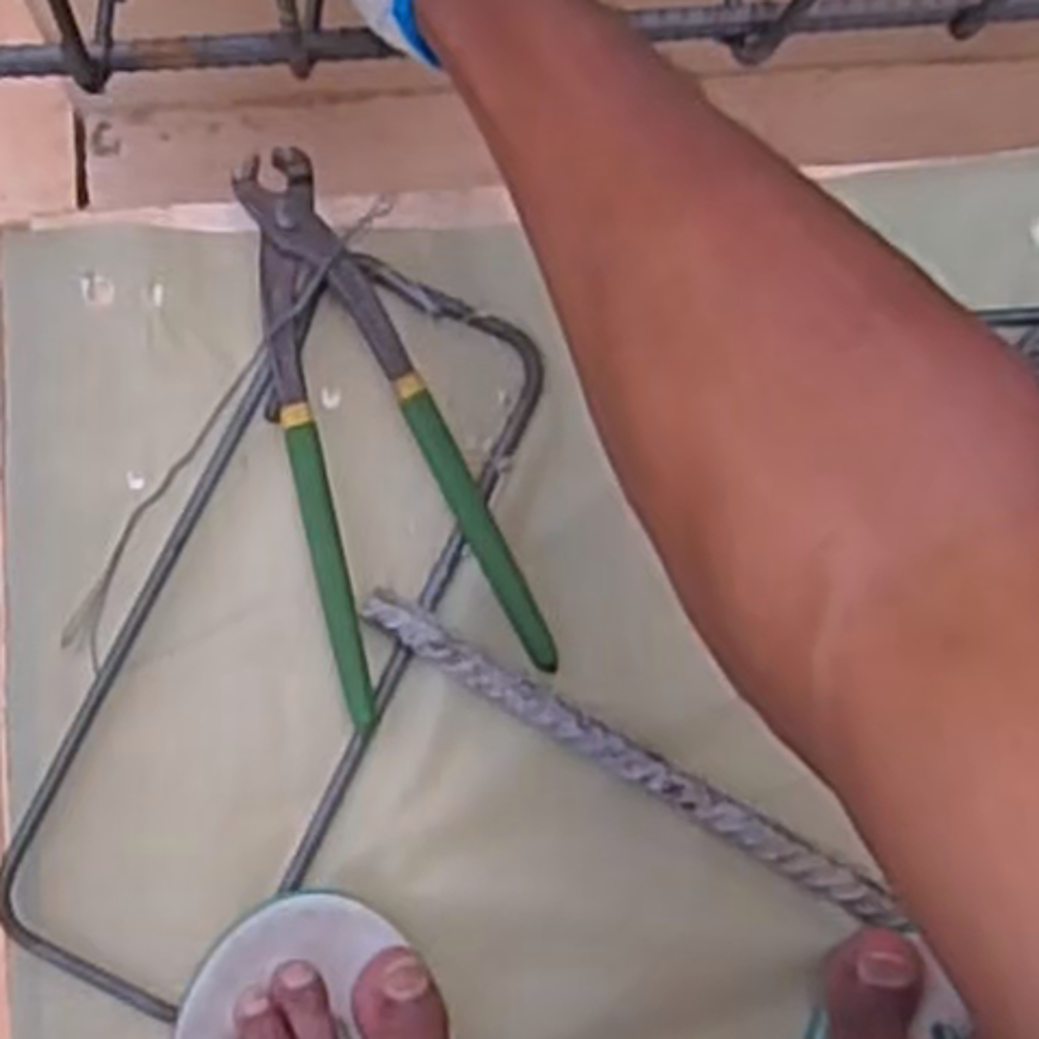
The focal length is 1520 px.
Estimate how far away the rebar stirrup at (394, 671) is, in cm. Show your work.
Edge pixels: (432, 286), (89, 986)
Real span ≈ 29.9 cm
Span in the image = √((432 - 89)² + (986 - 286)²) = 780 px
Distance from the camera = focal length · real span / span in the image = 1520 · 29.9 / 780 = 58.3 cm
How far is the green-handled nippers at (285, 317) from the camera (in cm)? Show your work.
Edge pixels: (252, 160), (552, 672)
Real span ≈ 22.9 cm
Span in the image = √((552 - 252)² + (672 - 160)²) = 593 px
Distance from the camera = focal length · real span / span in the image = 1520 · 22.9 / 593 = 58.7 cm
